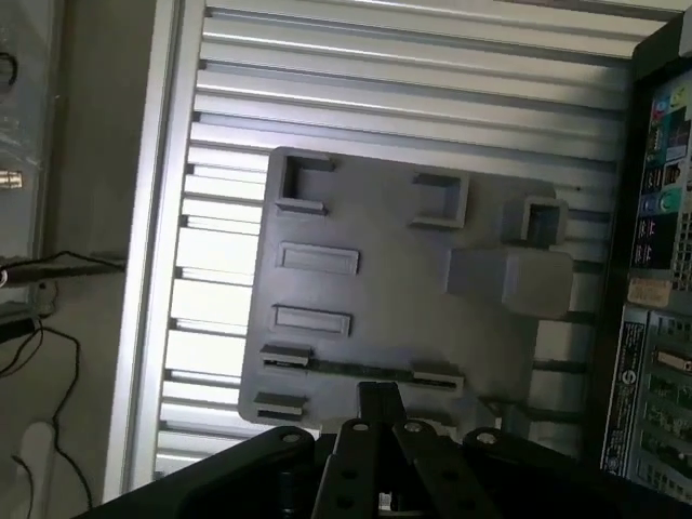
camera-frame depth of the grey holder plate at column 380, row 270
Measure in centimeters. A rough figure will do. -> 32cm
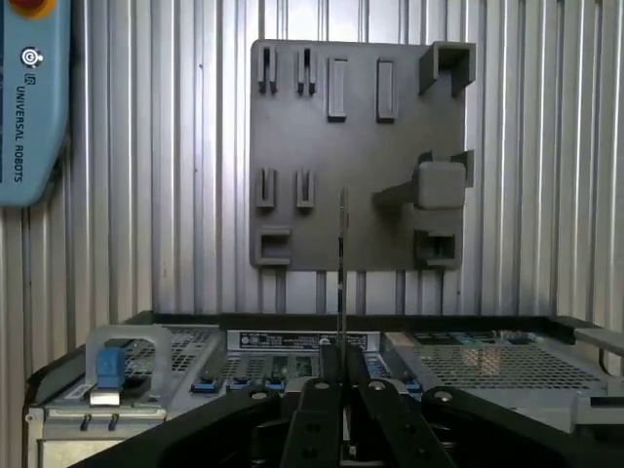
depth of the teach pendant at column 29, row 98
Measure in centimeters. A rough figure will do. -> 32cm
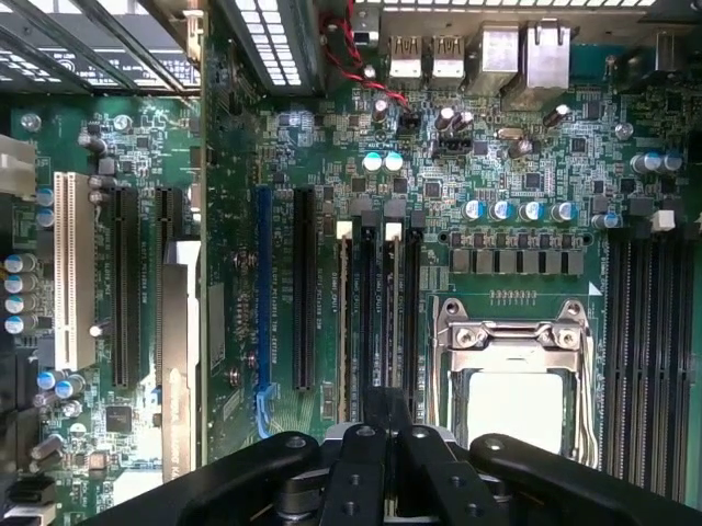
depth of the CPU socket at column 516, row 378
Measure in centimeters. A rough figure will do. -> 19cm
